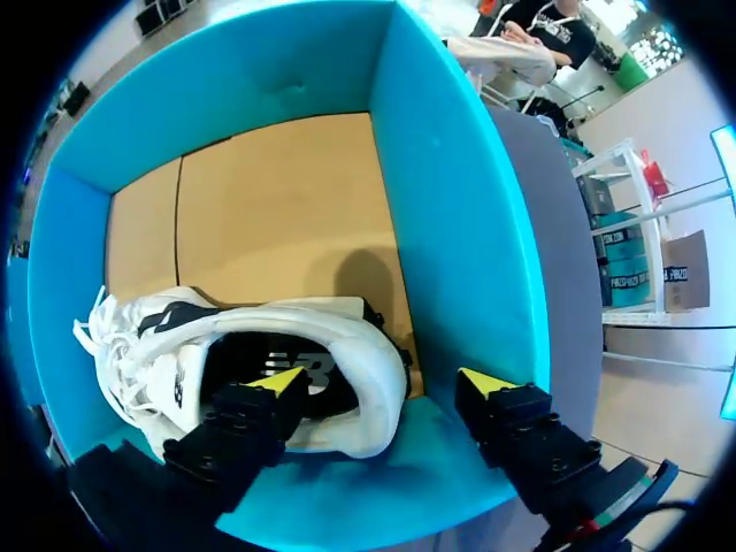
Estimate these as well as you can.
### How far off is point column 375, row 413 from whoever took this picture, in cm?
Estimated at 7.9 cm.

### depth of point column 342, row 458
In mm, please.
It's about 121 mm away.

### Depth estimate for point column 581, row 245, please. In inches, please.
It's roughly 10.2 in from the lens.

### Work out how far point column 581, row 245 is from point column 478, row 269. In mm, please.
~295 mm

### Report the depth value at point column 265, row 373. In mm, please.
139 mm.

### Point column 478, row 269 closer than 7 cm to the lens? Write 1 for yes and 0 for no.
0

